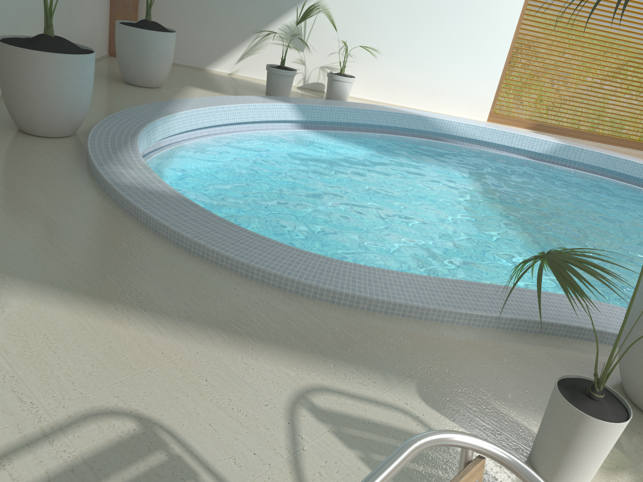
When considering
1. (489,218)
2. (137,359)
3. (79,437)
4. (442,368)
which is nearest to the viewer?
(79,437)

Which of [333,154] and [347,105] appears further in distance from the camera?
[347,105]

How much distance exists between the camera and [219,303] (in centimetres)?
256

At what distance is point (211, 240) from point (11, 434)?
4.77 ft

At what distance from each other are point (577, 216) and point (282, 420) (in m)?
4.97

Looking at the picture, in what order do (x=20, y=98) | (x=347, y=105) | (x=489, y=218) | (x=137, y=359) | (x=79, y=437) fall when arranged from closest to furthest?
1. (x=79, y=437)
2. (x=137, y=359)
3. (x=20, y=98)
4. (x=489, y=218)
5. (x=347, y=105)

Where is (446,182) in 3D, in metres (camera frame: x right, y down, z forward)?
(1.39, -0.65, 6.16)

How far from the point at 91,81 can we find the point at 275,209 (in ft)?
5.51

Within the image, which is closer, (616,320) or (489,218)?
(616,320)

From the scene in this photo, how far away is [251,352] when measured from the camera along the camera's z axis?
2.28 meters

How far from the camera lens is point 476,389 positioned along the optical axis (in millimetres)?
2342

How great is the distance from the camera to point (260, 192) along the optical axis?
474 cm

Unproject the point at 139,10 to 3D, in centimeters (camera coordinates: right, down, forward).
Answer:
(-256, -326, 786)

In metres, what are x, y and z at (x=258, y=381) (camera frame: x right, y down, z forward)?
(-0.24, 0.53, 2.12)

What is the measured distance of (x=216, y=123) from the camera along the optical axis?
5.97 m

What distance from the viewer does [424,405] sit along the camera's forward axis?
7.15 ft

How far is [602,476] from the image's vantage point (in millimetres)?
2009

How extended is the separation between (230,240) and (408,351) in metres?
1.13

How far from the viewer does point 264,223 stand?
4.16 metres

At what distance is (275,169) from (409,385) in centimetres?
346

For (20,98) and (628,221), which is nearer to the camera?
(20,98)

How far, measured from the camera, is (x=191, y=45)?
8.08 metres

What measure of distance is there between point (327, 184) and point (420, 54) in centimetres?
400
